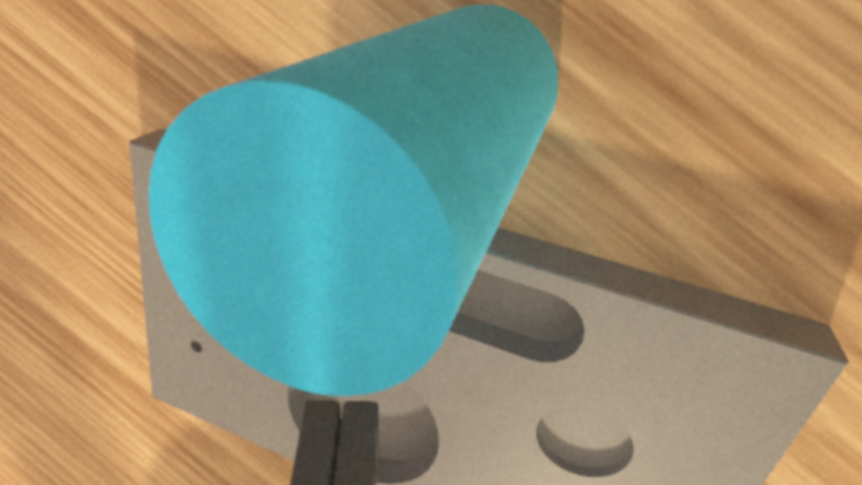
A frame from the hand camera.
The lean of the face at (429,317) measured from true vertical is 90 deg.
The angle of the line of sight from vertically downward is 32 deg.
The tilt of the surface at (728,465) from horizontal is 0 deg.
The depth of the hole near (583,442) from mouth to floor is 0.3 centimeters.
